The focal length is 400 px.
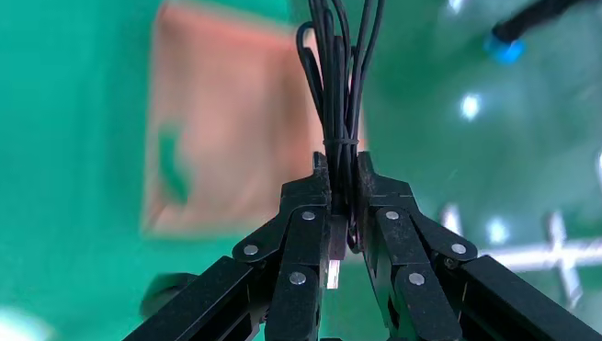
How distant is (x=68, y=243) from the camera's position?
36.4 cm

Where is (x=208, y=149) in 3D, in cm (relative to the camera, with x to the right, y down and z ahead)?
(-10.4, -2.4, 45.5)

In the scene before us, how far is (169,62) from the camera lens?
46.0cm

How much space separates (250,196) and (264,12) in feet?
0.868

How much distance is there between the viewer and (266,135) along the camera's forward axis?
0.498 metres

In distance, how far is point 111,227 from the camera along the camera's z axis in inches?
15.17

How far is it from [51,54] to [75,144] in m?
0.096

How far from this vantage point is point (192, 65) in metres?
0.472

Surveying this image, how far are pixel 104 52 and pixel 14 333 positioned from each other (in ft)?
0.894

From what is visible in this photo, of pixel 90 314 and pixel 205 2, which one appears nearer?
pixel 90 314

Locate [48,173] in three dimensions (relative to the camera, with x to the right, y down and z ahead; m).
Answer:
(-0.230, 0.002, 0.371)

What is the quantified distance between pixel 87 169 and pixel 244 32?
260mm

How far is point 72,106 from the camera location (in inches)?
15.58

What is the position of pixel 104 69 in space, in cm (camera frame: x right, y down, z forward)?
(-20.5, -10.6, 42.1)

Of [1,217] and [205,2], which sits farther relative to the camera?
[205,2]

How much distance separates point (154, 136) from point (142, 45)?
4.27 inches

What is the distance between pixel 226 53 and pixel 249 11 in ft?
0.275

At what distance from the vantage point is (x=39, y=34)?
39.8cm

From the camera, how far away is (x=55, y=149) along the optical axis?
0.379 metres

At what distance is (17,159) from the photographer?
14.23 inches
